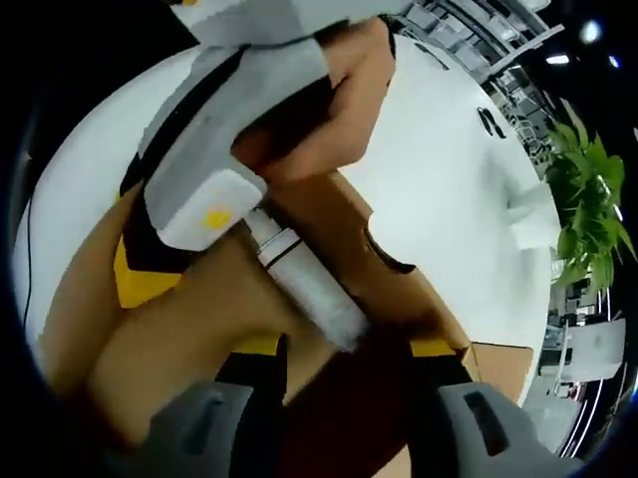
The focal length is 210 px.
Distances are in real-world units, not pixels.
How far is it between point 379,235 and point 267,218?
105mm

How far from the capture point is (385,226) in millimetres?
193

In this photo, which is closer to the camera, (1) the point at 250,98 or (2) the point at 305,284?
(1) the point at 250,98

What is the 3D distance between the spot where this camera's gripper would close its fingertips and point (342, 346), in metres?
0.01

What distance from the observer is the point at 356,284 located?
4.58 inches

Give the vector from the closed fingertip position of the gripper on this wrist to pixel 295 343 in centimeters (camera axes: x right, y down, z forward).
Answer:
(-3.7, 1.3, 0.6)

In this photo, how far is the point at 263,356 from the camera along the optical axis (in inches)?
3.31

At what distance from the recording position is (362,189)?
192mm

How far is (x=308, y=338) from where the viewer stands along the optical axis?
5.42 inches

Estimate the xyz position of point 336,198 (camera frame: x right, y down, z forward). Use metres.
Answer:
(0.001, -0.018, 0.082)

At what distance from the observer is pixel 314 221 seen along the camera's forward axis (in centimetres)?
10.3

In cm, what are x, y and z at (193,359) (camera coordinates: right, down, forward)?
(-9.4, 7.7, 10.2)

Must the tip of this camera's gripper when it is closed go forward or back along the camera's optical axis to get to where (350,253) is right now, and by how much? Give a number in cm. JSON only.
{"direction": "back", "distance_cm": 2.7}

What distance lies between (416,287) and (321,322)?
2.48 inches

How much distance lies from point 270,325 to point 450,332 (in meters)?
0.11

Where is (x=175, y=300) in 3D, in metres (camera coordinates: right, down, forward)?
(-0.105, 0.037, 0.108)

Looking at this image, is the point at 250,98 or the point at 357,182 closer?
the point at 250,98

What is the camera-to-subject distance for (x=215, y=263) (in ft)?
0.40

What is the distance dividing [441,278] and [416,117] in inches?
9.91

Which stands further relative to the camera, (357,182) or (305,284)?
(357,182)

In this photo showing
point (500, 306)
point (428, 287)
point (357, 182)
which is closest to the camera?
point (428, 287)

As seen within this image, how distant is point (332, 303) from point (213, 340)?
0.08 m

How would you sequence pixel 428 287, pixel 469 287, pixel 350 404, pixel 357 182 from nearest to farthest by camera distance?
1. pixel 428 287
2. pixel 350 404
3. pixel 357 182
4. pixel 469 287

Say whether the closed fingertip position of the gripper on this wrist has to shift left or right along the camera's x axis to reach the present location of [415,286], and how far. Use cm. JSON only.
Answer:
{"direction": "right", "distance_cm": 2.4}

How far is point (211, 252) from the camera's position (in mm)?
123

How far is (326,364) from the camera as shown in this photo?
0.14m

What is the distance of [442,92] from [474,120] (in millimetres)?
130
